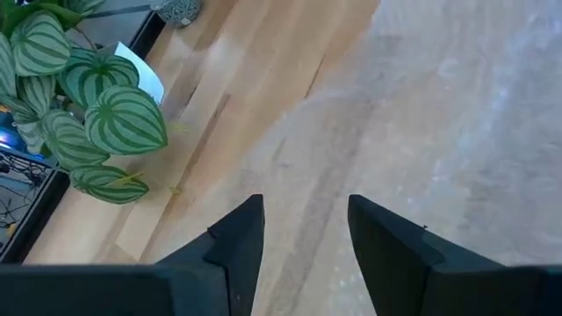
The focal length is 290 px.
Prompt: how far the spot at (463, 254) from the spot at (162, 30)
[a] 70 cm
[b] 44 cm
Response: b

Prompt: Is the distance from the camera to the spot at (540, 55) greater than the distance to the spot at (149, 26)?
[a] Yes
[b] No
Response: b

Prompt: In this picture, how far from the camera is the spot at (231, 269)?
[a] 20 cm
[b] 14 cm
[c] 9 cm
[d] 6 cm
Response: d

